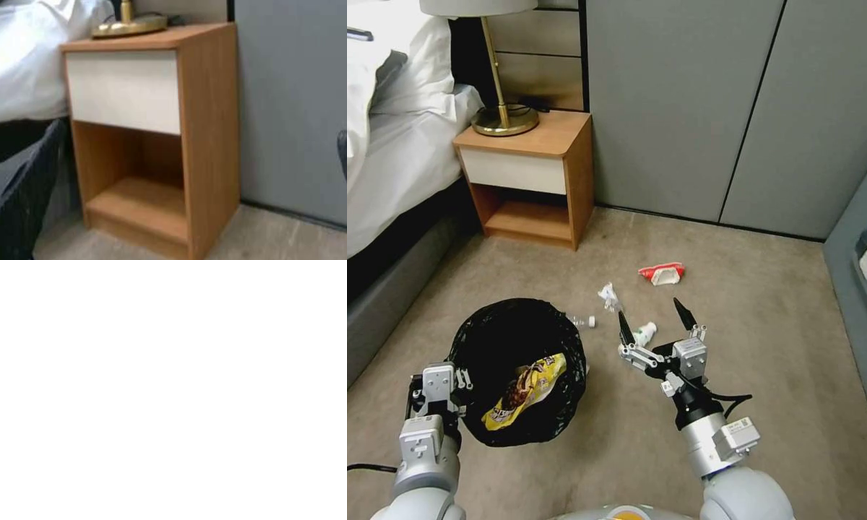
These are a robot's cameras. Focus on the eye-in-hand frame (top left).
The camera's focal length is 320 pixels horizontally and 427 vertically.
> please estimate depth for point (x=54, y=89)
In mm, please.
Close to 887 mm.
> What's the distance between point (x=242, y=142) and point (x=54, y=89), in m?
Best guess: 0.56 m.
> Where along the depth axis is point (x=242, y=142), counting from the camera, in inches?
Roughly 39 in from the viewpoint.
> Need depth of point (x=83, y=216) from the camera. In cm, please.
It's roughly 108 cm from the lens.
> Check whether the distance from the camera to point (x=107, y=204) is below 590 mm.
no
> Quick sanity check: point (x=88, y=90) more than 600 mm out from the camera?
yes
